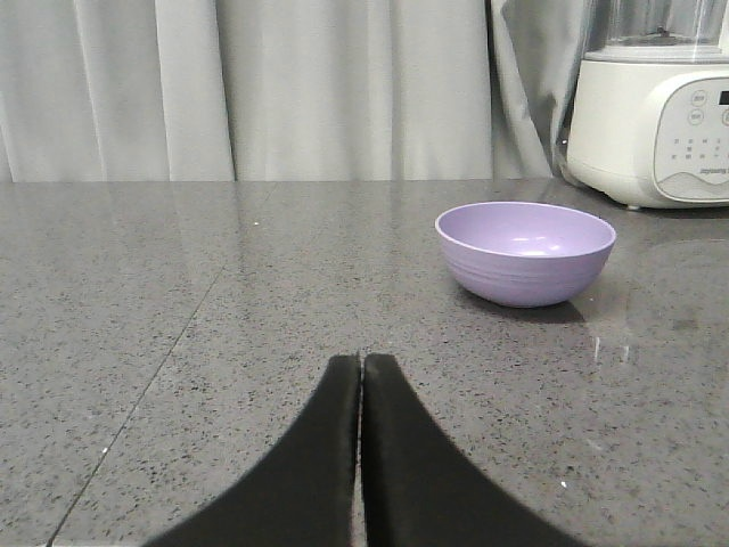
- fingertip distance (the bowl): 28.8 centimeters
